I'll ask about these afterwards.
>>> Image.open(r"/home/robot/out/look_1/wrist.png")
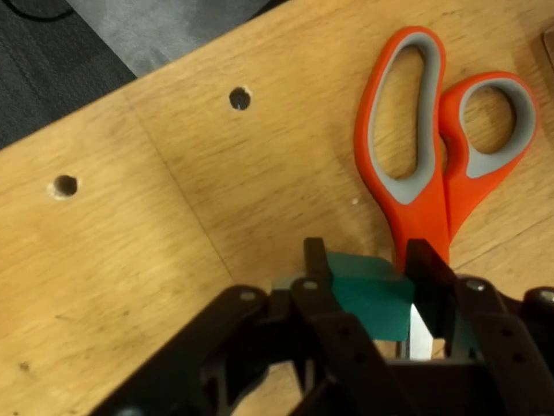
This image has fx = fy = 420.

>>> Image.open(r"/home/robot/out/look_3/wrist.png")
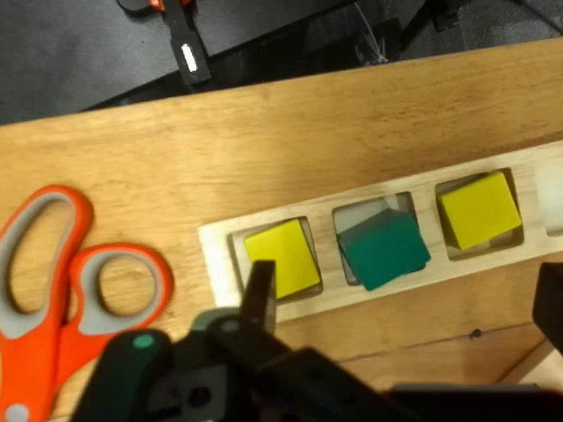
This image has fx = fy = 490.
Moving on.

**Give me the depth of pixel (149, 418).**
About 89 millimetres

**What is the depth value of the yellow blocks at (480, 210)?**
About 224 millimetres

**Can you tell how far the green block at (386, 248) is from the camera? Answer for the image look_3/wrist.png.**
About 207 millimetres

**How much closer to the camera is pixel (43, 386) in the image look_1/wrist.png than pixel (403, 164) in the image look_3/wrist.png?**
51 millimetres

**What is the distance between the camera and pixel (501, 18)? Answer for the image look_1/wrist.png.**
About 185 millimetres

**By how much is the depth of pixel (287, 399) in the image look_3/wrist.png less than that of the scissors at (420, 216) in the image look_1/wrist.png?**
96 millimetres

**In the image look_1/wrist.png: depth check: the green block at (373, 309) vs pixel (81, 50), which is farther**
Pixel (81, 50)

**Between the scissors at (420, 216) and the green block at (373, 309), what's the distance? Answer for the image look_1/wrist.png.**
About 52 millimetres

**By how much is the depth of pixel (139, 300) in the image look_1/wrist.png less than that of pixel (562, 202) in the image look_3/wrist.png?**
53 millimetres

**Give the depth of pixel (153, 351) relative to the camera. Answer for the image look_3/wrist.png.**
About 105 millimetres

